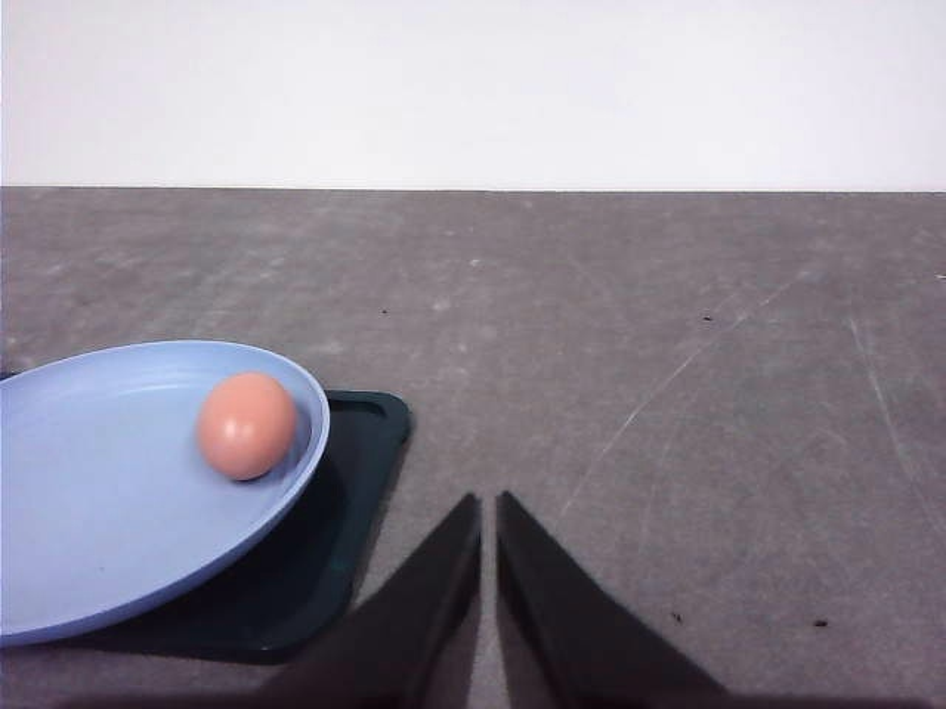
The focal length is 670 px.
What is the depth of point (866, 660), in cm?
23.7
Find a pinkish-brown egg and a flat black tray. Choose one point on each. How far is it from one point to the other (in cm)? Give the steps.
Pinkish-brown egg: pixel (246, 426), depth ≈ 29.3 cm
Flat black tray: pixel (318, 562), depth ≈ 27.6 cm
Offset across the image ≈ 6.5 cm
Depth offset = 29.3 − 27.6 = 1.7 cm
Straight-line distance = √(offset across the image² + depth offset²) = √(6.5² + 1.7²) = 6.7 cm
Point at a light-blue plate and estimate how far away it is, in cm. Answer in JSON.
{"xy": [104, 488], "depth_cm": 31.1}
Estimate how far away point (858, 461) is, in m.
0.329
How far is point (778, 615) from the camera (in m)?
0.254
